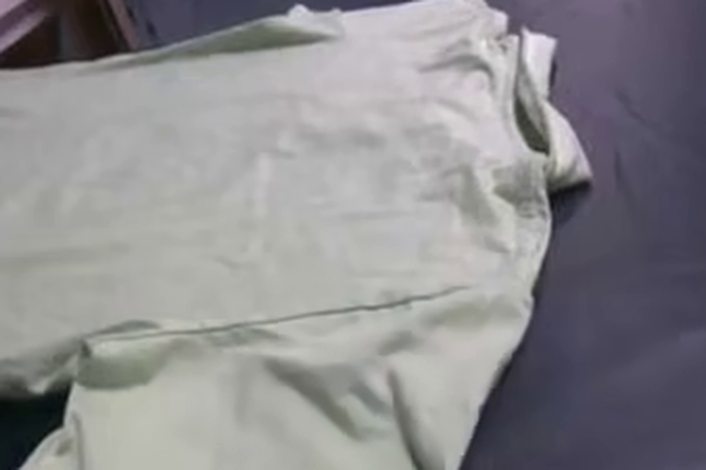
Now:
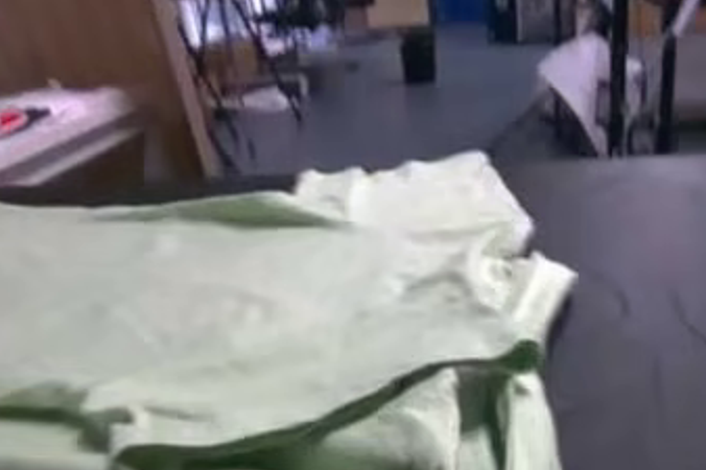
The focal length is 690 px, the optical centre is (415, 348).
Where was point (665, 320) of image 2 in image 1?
[616, 115]
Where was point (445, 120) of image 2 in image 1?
out of view
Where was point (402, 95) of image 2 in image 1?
out of view
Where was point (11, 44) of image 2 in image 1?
out of view
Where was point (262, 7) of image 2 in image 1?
out of view
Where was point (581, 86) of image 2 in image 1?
out of view
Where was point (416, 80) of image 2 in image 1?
out of view
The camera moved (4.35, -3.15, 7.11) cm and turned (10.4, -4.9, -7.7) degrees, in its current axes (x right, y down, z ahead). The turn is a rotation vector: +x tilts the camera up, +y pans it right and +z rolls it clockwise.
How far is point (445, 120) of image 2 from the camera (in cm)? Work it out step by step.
Same point in image 1: out of view, so can't triangulate
Depth ≈ 400.9 cm
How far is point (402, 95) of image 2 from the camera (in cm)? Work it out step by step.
Same point in image 1: out of view, so can't triangulate
Depth ≈ 469.4 cm
